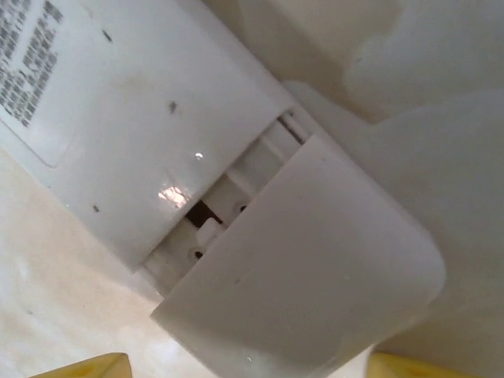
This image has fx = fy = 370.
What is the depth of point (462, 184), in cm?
6.9
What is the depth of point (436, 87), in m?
0.065
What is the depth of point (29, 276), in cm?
12.4
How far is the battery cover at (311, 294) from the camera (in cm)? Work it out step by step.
Physical span: about 3.5 cm
Edge pixels: (232, 223), (367, 345)
Span in the image = sqrt((367 - 232)^2 + (345 - 223)^2) = 182 px
Distance = focal length * physical span / span in the image = 370 * 3.5 / 182 = 7.1 cm
